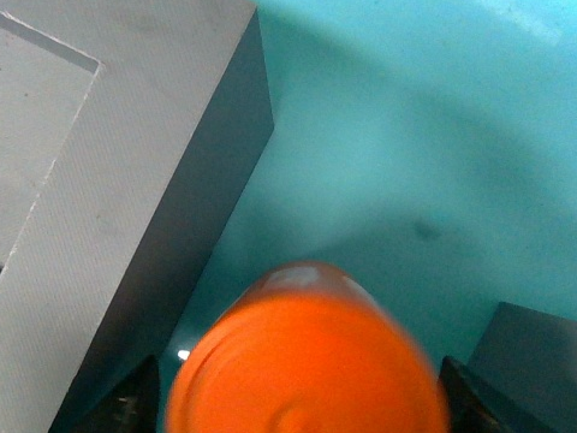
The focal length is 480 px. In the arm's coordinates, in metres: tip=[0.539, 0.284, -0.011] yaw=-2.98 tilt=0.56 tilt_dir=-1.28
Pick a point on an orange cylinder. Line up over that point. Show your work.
Orange cylinder: at (307, 416)
Going straight down, the gripper lands at: (288, 368)
Gap right in the image ≈ 0.003 m
Gap up in the image ≈ -0.004 m
Image right, in the arm's axes = (cos(yaw), sin(yaw)) = (cos(-2.98), sin(-2.98)) = (-0.987, -0.161)
Image up, in the arm's axes = (-sin(yaw), cos(yaw)) = (0.161, -0.987)
Move = gap right * image right + gap up * image up = 0.003 * (-0.987, -0.161) + (-0.004) * (0.161, -0.987) = (-0.004, 0.003) m
Target = tip + move = (0.539, 0.284) + (-0.004, 0.003) = (0.535, 0.287) m
Distance to move = sqrt((-0.004)^2 + 0.003^2) = 0.005 m
Lined up before moving (within 0.02 m)? 0.005 < 0.02, so yes
